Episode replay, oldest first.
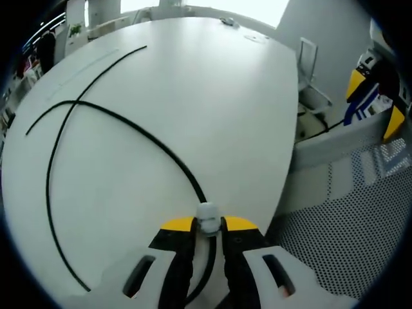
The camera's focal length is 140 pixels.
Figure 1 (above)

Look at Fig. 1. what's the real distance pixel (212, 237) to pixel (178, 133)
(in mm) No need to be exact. 127mm
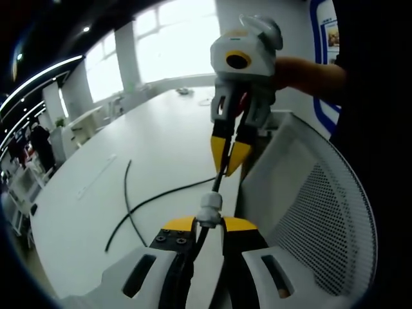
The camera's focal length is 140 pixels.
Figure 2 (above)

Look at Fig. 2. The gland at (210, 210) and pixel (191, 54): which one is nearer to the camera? the gland at (210, 210)
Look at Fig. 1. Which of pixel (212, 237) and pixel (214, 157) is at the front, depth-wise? pixel (212, 237)
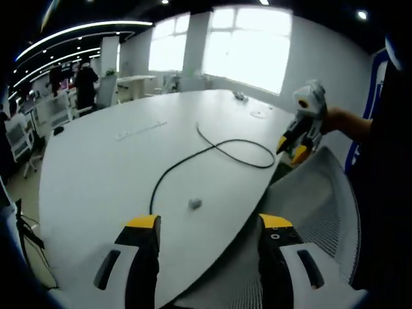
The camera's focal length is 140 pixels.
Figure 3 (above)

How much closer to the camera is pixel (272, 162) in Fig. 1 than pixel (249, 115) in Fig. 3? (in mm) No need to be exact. 868mm
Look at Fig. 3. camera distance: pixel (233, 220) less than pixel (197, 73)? yes
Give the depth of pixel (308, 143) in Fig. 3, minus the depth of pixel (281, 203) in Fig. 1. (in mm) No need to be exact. 82mm
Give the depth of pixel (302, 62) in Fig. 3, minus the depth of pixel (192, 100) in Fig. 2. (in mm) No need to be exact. 249mm
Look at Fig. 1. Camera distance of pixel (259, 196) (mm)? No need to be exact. 151mm
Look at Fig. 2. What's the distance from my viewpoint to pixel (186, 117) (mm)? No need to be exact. 824mm
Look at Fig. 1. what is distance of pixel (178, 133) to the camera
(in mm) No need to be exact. 168mm
